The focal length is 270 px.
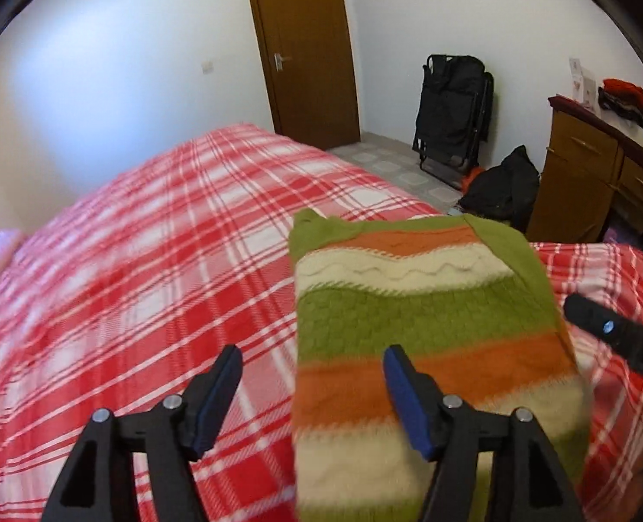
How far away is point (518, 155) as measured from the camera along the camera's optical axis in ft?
3.79

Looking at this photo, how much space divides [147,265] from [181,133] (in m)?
1.91

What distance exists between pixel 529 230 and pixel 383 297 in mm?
1159

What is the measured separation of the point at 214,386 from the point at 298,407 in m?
0.05

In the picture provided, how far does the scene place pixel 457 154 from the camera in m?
1.45

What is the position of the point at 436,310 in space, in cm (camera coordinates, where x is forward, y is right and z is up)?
(15.4, 7.3, -3.0)

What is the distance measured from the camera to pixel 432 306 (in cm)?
15.7

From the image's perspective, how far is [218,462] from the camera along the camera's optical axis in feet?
0.43

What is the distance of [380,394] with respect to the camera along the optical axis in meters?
0.11

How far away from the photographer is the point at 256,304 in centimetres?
24.1

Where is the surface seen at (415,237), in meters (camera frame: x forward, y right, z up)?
(0.210, 0.078, 0.020)

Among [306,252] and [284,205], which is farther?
[284,205]

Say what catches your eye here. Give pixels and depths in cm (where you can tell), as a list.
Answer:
- red plaid bedspread [145, 267]: 31.2 cm
- brown door [310, 59]: 181.3 cm
- black folded chair [453, 111]: 133.9 cm
- dark bag [505, 185]: 112.0 cm
- wooden dresser [579, 176]
- knitted sweater [427, 332]: 14.4 cm

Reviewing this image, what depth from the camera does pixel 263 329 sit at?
21.9 cm

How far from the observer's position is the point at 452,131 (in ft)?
4.58

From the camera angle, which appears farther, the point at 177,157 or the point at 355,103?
the point at 355,103

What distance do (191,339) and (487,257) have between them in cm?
26.2

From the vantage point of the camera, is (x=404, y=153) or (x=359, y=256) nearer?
(x=359, y=256)
